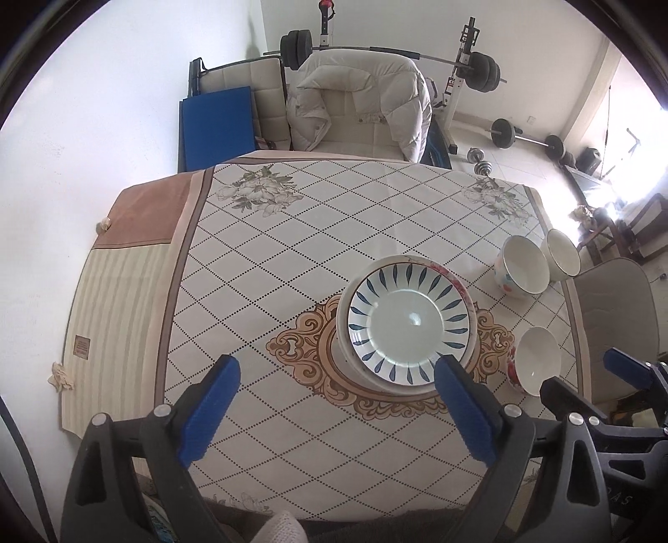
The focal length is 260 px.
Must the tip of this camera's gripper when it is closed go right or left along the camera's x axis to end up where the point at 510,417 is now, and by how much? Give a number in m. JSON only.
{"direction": "right", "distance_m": 0.061}

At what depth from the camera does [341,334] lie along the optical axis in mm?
333

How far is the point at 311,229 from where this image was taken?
452mm

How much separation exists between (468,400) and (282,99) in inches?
45.22

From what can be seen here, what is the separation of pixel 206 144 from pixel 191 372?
34.27 inches

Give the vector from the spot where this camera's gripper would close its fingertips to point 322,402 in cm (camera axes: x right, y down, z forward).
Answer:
(-1.8, 13.3, 20.6)

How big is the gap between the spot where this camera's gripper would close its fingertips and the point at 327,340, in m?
0.25

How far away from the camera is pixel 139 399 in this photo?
1.054 feet

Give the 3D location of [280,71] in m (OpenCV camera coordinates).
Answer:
(-0.218, -0.846, 0.744)

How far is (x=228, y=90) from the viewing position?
739 mm

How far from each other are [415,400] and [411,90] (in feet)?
3.24

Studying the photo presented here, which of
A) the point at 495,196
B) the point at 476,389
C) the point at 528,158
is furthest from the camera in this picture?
the point at 528,158

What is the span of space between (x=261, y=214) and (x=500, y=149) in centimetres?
232.7

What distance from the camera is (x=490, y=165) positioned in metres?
1.43

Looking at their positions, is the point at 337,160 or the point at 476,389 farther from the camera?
the point at 337,160

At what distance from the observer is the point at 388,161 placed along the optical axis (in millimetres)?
539

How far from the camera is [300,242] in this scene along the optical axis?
1.450 ft

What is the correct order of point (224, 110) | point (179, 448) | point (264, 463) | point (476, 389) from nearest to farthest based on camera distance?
1. point (179, 448)
2. point (476, 389)
3. point (264, 463)
4. point (224, 110)

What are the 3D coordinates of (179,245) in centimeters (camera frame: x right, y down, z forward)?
(-31.4, -7.8, 44.5)

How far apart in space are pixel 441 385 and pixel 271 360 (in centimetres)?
30.1

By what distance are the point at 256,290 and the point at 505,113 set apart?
273.9cm

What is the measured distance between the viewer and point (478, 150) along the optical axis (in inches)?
58.86

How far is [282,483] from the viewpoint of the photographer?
11.13 inches

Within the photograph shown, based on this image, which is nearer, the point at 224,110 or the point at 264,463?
the point at 264,463

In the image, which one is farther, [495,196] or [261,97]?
[261,97]

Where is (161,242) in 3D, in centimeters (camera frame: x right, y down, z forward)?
(-36.9, -8.7, 44.9)

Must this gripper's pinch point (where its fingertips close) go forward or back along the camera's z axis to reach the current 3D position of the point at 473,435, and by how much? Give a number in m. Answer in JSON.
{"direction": "back", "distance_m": 0.059}
